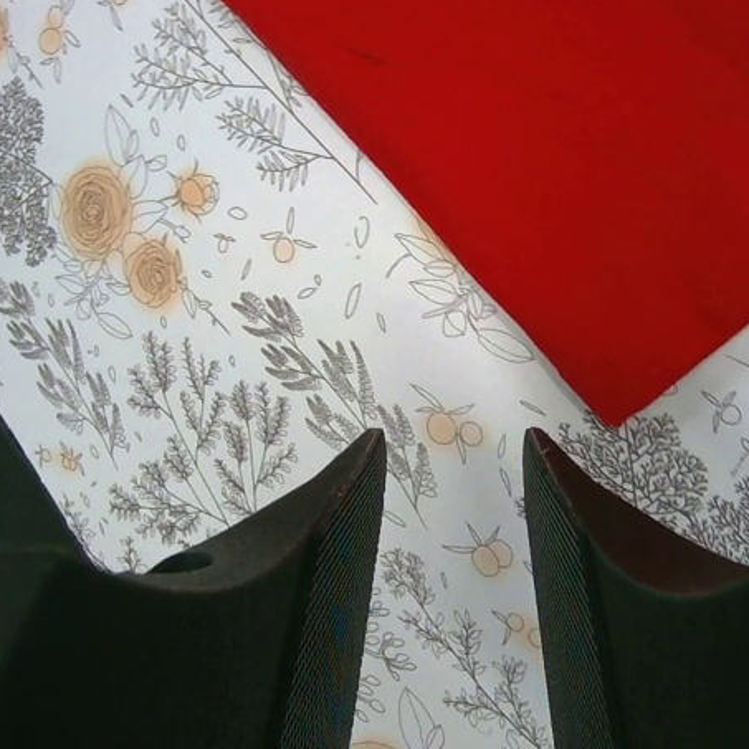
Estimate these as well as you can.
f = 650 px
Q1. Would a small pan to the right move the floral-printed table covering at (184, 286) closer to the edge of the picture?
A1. yes

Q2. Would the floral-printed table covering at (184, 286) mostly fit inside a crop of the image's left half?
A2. yes

